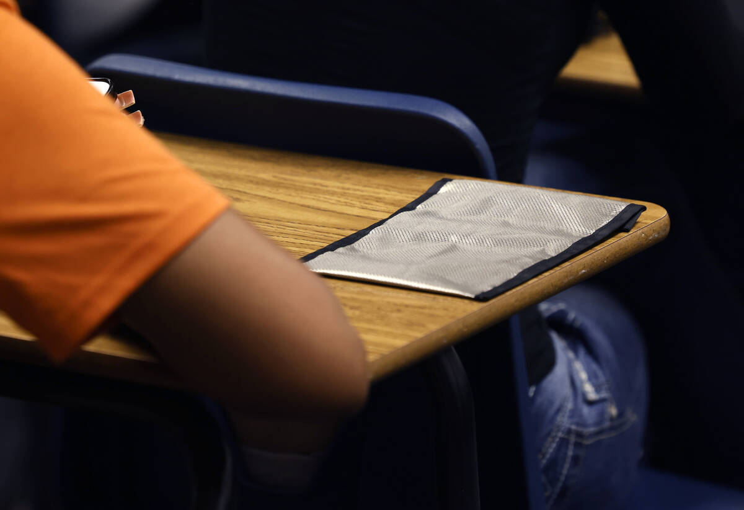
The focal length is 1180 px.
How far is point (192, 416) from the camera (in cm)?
88.6
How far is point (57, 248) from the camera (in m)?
0.675
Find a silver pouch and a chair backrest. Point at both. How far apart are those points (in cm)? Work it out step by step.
Silver pouch: pixel (475, 238), depth: about 88.7 cm
Chair backrest: pixel (302, 116), depth: about 107.5 cm
Difference across the image: about 18.0 cm
Depth difference = 107.5 - 88.7 = 18.8 cm
Distance = sqrt(difference across the image^2 + depth difference^2) = sqrt(18.0^2 + 18.8^2) = 26.0 cm
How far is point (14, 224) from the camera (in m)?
0.674
